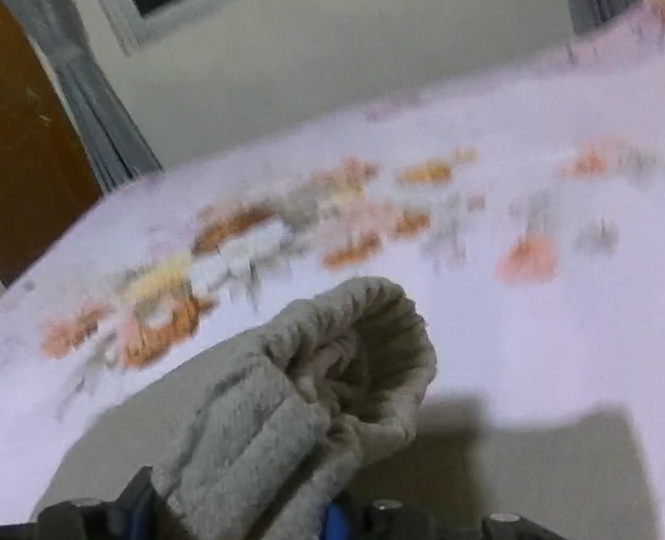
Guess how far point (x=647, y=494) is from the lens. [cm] Roughly 20.9 centimetres from the viewpoint.
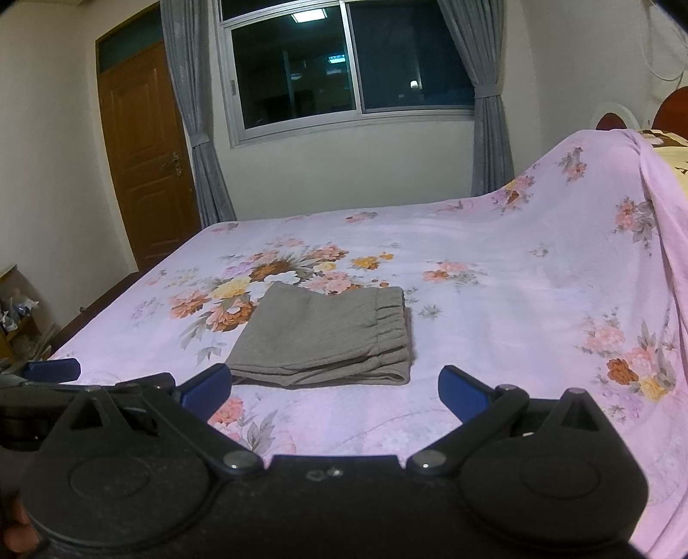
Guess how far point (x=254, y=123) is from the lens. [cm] Roughly 193.0 centimetres from the viewpoint.
